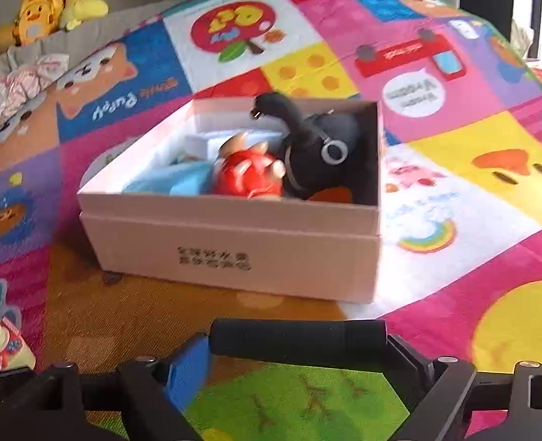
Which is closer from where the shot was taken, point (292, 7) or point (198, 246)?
point (198, 246)

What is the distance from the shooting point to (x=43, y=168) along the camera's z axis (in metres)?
0.42

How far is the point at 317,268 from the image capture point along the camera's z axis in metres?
0.21

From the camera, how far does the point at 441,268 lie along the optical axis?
237 millimetres

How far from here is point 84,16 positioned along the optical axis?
113.3 cm

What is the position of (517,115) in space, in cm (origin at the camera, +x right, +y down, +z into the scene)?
(34.3, -15.6, 43.2)

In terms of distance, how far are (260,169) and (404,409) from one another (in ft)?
0.55

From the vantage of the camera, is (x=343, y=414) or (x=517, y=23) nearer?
(x=343, y=414)

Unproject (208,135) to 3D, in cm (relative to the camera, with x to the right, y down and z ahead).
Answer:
(-5.4, -7.3, 31.4)

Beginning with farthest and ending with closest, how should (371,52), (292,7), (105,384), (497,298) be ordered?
1. (292,7)
2. (371,52)
3. (497,298)
4. (105,384)

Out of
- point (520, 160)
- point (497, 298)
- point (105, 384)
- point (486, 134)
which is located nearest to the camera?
point (105, 384)

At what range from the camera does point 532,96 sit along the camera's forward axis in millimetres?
442

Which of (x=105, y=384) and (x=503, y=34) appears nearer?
(x=105, y=384)

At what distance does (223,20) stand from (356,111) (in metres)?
0.32

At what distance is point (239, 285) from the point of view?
234 mm

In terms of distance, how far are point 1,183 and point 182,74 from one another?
0.952ft

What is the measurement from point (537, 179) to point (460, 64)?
21.5 cm

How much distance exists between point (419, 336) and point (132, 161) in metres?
0.25

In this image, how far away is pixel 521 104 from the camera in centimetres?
43.9

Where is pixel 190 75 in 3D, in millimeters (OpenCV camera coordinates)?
(-113, -202, 489)

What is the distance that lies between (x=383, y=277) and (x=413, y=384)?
147 mm

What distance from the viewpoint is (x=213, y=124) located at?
0.38 m

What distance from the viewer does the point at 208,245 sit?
0.725ft
